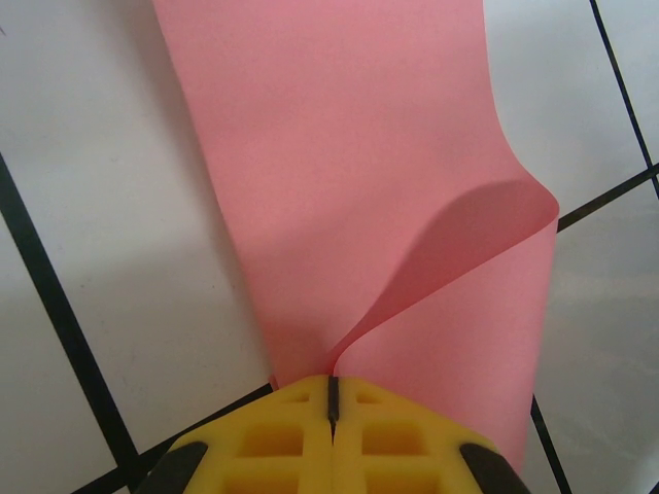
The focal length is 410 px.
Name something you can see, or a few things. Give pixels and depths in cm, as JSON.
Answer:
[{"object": "sheet", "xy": [340, 154], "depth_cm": 10.1}]

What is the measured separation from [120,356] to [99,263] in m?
0.019

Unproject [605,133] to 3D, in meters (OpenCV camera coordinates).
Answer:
(0.104, -0.043, 0.151)

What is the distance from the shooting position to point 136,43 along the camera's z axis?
0.286 ft

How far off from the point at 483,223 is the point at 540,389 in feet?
0.179

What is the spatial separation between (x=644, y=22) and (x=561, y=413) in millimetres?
162

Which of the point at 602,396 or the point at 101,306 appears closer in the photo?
the point at 101,306

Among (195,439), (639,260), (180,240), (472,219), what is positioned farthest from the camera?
(639,260)

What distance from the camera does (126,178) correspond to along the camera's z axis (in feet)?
0.275

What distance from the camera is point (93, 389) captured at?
0.255 ft

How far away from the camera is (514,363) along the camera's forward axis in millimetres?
114

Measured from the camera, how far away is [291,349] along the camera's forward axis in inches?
3.62

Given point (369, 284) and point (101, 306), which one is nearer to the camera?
point (101, 306)

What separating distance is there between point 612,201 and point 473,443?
127mm

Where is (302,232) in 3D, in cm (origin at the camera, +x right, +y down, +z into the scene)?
(-0.6, -0.4, 9.5)

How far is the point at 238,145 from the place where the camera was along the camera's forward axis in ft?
0.299

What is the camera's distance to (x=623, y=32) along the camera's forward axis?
0.161 meters

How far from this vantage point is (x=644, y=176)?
0.157m
